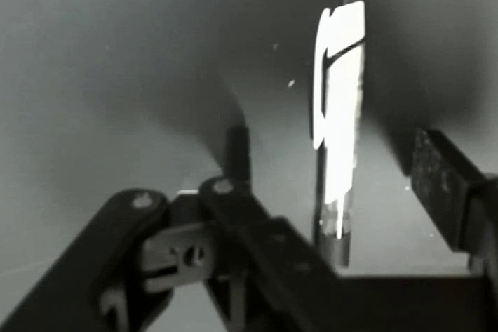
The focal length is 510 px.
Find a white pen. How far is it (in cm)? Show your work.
Pixel: (341, 23)
Edge pixels: (313, 115), (359, 118)
Size in the image = √((359 - 313)² + (118 - 115)²) = 46 px
Real size ≈ 1.5 cm
Distance = focal length · real size / size in the image = 510 · 1.5 / 46 = 16.6 cm
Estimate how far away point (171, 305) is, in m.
0.190
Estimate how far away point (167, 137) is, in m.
0.170
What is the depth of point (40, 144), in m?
0.171
